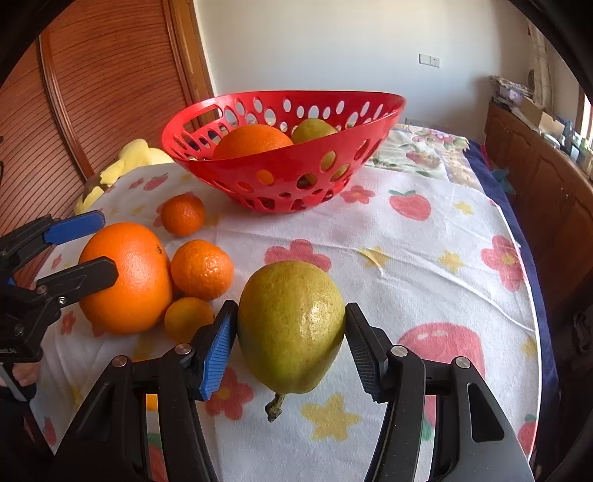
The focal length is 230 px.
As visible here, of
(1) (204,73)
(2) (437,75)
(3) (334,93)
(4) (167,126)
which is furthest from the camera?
(1) (204,73)

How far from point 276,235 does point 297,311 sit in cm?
12.0

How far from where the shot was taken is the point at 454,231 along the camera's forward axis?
18.0 cm

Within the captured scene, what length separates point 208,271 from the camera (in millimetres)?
139

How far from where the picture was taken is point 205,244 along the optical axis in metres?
0.149

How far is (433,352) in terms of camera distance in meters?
0.115

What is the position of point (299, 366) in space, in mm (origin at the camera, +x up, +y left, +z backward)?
(-51, -4, -85)

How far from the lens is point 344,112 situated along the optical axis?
0.833 feet

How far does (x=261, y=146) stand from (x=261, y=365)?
165mm

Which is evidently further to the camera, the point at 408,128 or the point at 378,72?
the point at 378,72

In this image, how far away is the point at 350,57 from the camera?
1282 millimetres

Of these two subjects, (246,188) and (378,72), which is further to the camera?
(378,72)

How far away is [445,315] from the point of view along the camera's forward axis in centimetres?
13.0

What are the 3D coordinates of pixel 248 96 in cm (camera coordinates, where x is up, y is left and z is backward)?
(21.1, 6.0, -27.1)

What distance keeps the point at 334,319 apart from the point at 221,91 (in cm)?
237.1

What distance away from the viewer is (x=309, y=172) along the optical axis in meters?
0.146

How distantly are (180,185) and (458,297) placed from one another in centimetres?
35.6

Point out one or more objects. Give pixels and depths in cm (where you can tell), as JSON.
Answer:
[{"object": "white flowered cloth", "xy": [426, 260], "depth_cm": 16.5}, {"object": "red perforated basket", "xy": [371, 111], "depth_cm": 22.0}, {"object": "yellow-green pear", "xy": [291, 323], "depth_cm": 8.8}, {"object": "big orange", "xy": [126, 278], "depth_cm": 11.0}, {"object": "wooden sliding door", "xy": [93, 93]}]
